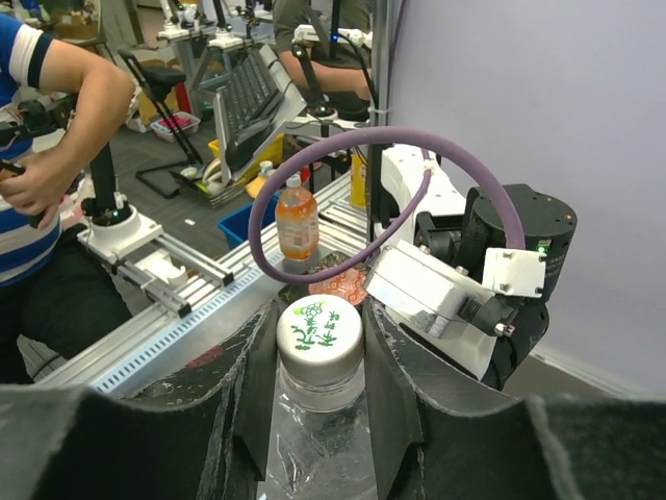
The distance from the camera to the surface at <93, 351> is 78.9 centimetres.
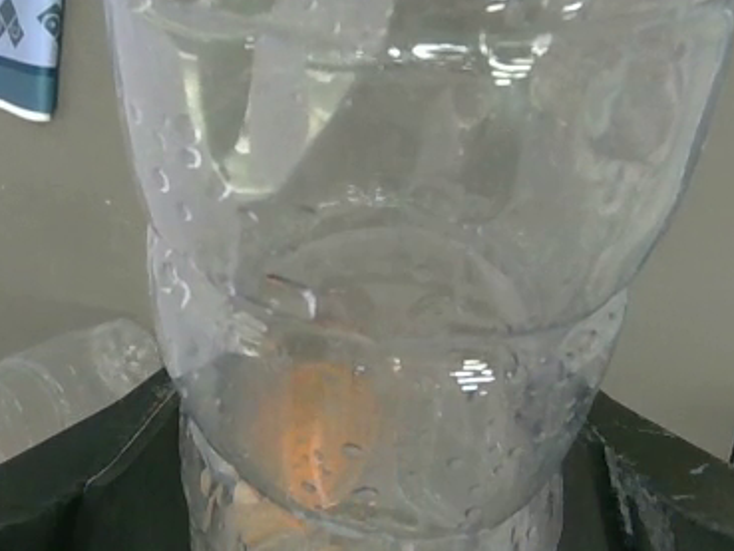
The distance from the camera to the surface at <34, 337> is 53.2 centimetres.
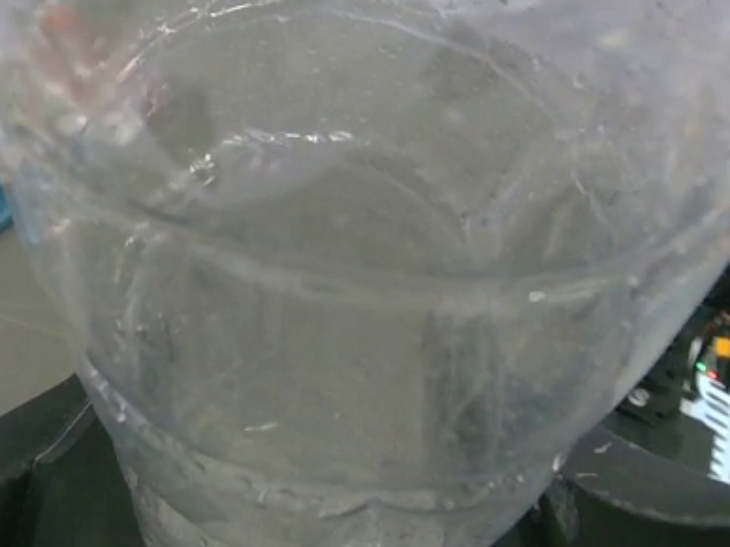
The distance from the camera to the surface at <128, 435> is 10.2 centimetres.
